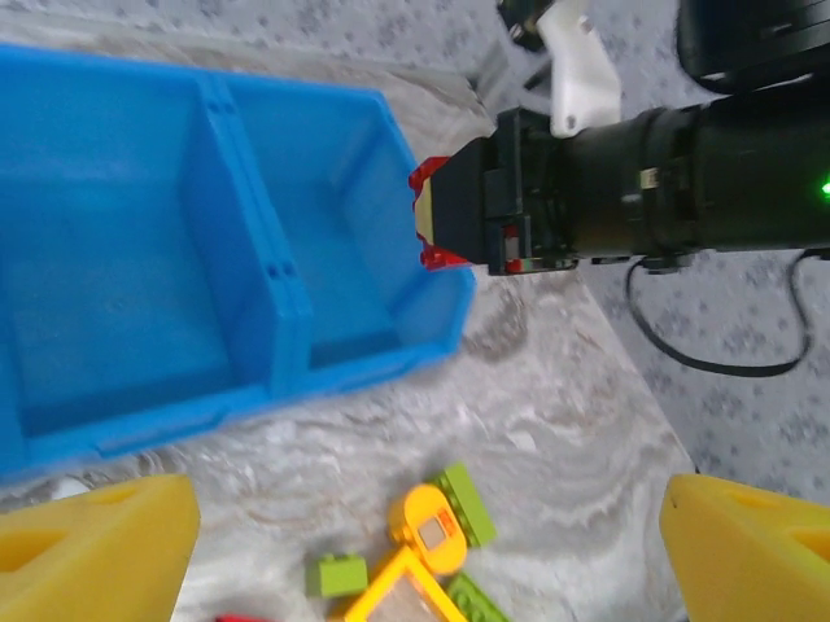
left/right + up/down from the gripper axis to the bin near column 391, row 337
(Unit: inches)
Left: 1.3 in / down: 6.0 in.
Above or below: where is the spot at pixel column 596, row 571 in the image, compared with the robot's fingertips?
Below.
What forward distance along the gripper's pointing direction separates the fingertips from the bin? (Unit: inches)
Roughly 13.5 in.
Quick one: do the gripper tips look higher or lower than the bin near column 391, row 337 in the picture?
Lower.
